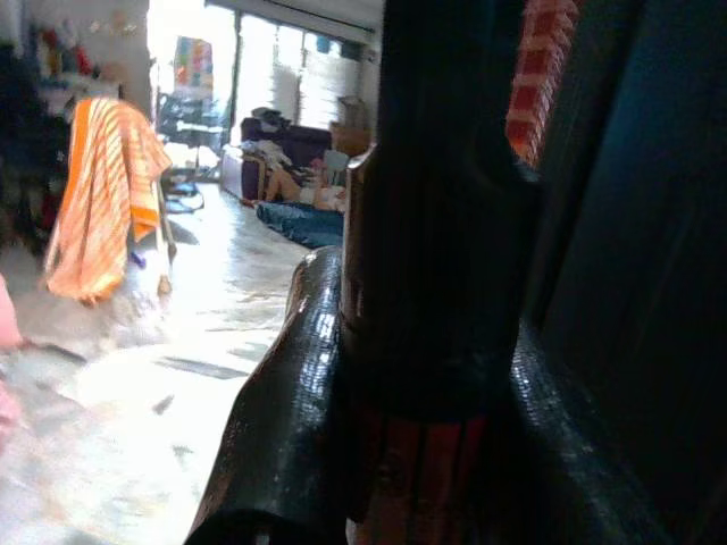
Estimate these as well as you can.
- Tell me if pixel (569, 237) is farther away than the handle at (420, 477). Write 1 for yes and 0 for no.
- 1
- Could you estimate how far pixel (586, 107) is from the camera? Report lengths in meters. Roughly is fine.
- ~0.73 m
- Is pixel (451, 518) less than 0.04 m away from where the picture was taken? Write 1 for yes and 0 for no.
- 0
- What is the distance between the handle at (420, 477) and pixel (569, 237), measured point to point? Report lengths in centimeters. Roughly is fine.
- ~82 cm
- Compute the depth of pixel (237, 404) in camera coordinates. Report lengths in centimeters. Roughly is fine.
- ~6 cm
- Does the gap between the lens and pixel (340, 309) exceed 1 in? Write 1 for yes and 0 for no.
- 1
